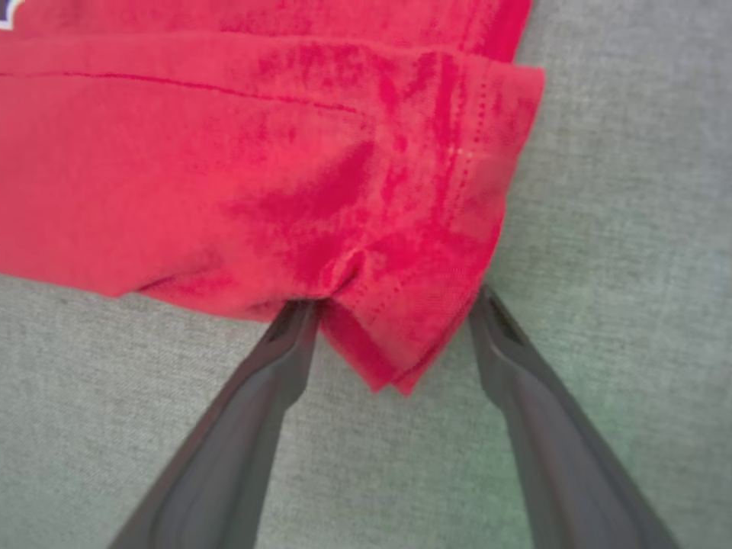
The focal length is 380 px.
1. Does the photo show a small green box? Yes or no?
no
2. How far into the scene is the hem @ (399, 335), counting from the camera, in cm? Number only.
9.1
